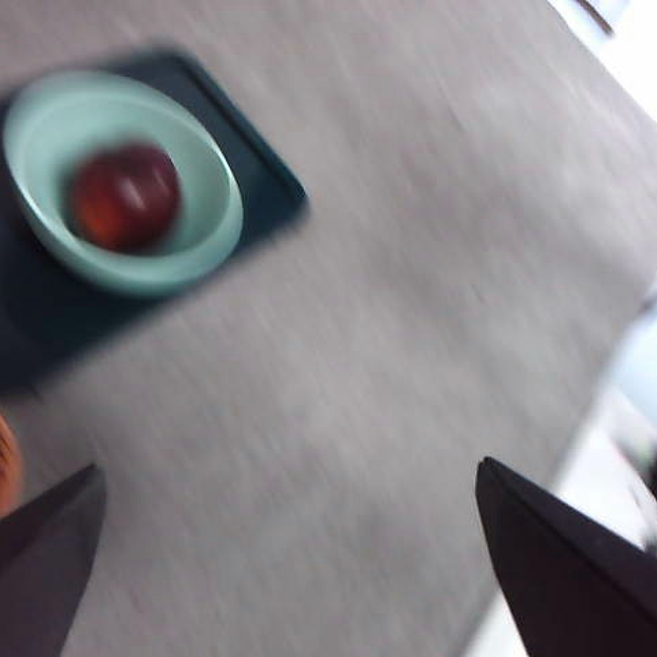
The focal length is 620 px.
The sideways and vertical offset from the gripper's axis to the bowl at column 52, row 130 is 5.4 inches to the left and 2.1 inches up.
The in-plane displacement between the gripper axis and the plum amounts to 3.7 inches to the left and 0.7 inches up.
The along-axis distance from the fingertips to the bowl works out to 10.3 inches.
